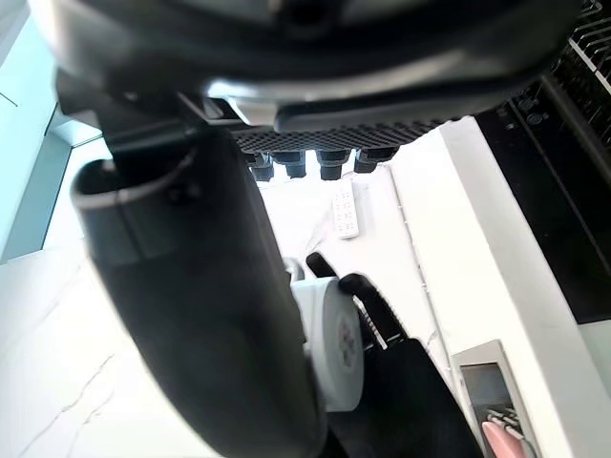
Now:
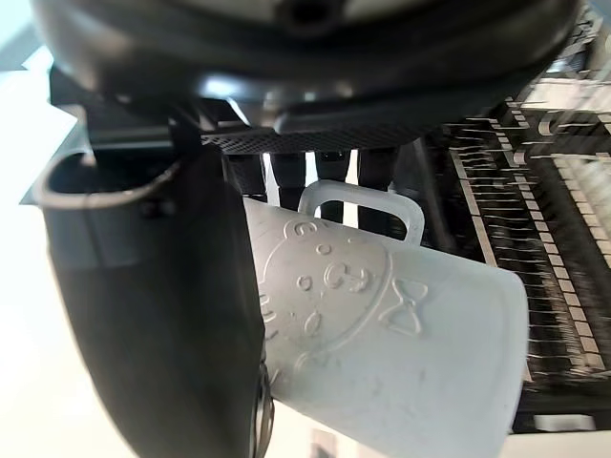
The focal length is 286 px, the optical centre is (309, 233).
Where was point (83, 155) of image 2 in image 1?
on the gripper
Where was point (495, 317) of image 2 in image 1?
out of view
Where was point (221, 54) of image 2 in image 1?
on the gripper
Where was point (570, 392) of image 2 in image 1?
out of view
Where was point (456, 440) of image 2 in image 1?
out of view
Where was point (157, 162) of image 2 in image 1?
on the gripper
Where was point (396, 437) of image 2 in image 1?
out of view
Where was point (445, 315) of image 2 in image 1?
out of view
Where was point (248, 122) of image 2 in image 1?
on the gripper
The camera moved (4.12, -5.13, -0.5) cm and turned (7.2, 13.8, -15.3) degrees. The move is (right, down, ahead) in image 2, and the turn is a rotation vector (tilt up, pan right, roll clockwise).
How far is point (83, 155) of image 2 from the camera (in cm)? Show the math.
Match in image 1: it moves with the camera, so can't triangulate
Estimated depth ~ 4.9 cm
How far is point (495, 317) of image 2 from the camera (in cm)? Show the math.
Match in image 1: out of view, so can't triangulate
Estimated depth ~ 7.9 cm
